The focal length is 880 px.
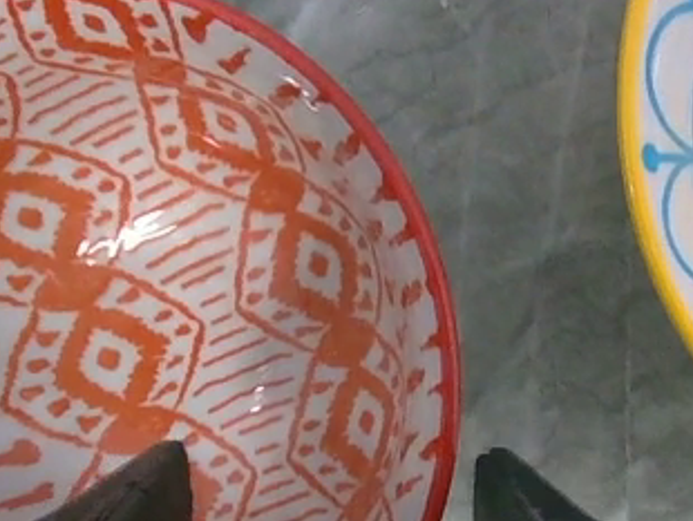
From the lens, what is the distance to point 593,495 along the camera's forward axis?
0.542ft

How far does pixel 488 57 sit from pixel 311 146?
0.051 m

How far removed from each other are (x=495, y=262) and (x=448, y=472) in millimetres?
64

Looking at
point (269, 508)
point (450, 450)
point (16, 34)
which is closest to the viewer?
point (450, 450)

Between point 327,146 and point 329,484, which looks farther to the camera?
point 329,484

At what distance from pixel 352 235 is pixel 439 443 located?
0.046 metres

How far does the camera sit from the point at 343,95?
0.117m

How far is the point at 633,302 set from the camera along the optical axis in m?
0.165

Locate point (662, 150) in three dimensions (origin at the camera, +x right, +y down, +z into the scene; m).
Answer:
(0.041, -0.014, 0.115)

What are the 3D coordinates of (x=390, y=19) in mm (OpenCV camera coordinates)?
(9, -46, 175)

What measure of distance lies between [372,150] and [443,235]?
0.058 m

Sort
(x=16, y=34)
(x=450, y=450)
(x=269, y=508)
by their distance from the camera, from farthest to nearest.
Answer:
(x=269, y=508), (x=16, y=34), (x=450, y=450)

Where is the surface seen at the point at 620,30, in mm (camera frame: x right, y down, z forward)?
(51, -42, 166)

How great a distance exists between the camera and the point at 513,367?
0.169 m

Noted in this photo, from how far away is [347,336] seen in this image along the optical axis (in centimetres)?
15.6

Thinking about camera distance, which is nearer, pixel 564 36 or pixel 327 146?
pixel 327 146

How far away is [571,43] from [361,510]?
0.094 meters

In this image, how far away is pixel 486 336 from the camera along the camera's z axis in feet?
0.558

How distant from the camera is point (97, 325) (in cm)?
17.2

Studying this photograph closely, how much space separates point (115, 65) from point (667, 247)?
0.088 m

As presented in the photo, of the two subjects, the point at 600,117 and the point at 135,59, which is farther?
the point at 600,117

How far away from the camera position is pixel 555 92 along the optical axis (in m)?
0.168

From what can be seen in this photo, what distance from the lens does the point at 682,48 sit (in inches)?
4.66
